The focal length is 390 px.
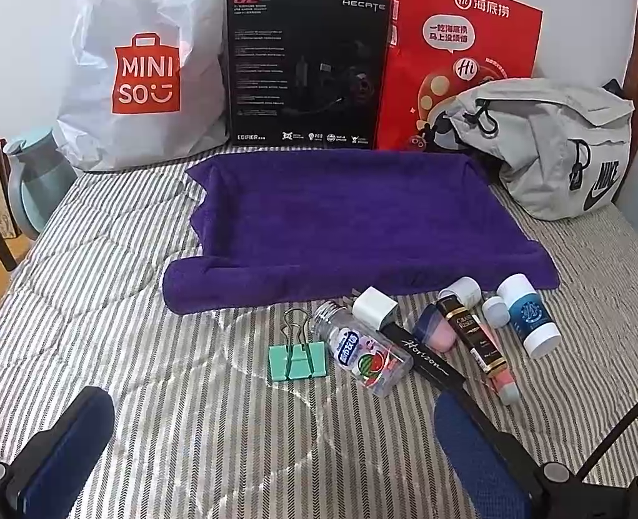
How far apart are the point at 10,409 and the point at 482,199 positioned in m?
0.545

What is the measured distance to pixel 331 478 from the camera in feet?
0.733

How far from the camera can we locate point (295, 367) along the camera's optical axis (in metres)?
0.279

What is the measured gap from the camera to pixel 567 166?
41.6 centimetres

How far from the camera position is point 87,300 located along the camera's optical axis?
316mm

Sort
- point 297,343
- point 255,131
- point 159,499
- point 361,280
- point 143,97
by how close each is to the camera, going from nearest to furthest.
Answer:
point 159,499 < point 297,343 < point 361,280 < point 143,97 < point 255,131

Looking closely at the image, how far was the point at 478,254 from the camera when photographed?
0.400 meters

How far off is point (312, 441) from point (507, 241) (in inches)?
11.97

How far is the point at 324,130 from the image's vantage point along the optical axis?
537mm

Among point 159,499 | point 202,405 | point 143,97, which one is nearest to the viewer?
point 159,499

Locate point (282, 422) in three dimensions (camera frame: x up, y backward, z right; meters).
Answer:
(-0.114, -0.251, -0.024)

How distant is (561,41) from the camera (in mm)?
523

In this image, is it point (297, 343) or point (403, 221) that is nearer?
point (297, 343)

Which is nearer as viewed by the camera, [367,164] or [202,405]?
[202,405]

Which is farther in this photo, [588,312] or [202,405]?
[588,312]

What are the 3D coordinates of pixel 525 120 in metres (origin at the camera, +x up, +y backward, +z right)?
(0.183, -0.430, 0.275)

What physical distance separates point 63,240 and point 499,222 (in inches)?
20.10

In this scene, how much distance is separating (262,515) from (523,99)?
49.9cm

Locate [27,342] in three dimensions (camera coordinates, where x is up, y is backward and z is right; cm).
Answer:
(-7.3, -27.0, -26.3)

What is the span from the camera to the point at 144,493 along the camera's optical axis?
0.654 ft

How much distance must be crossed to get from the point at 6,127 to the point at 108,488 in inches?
27.62

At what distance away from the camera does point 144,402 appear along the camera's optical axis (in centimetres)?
25.0

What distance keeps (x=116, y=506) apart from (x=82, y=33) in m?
0.522
